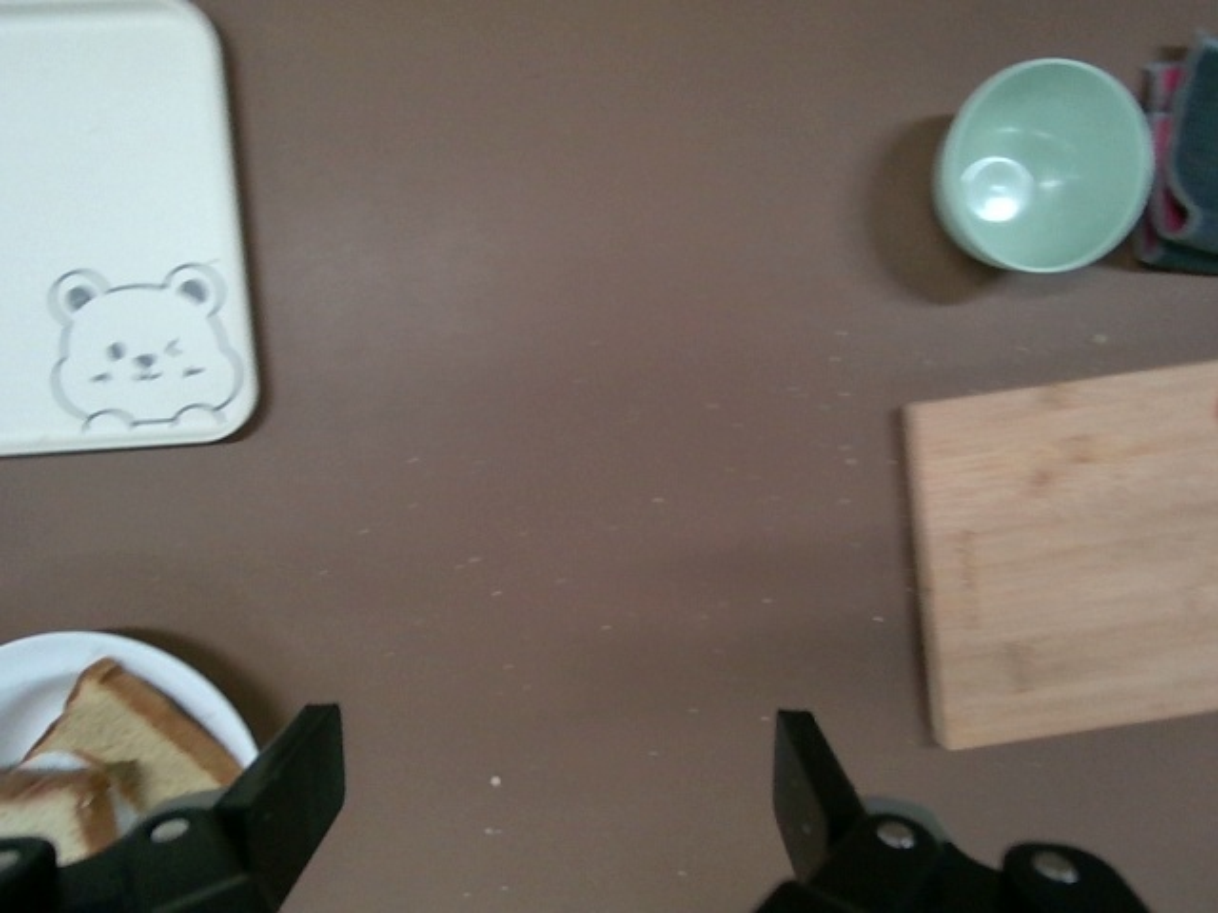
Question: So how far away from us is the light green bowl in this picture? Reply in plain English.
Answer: The light green bowl lies at roughly 45.7 centimetres from the camera.

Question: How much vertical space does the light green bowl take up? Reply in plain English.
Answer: The light green bowl rises 5.5 centimetres from the work surface.

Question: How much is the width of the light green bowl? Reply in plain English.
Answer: The breadth of the light green bowl is about 12.5 centimetres.

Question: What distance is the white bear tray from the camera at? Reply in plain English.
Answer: Along the camera's viewing axis, the white bear tray is 46.2 centimetres out.

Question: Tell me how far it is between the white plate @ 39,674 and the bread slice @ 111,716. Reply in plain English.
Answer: Going straight from the white plate @ 39,674 to the bread slice @ 111,716 covers 5.8 centimetres.

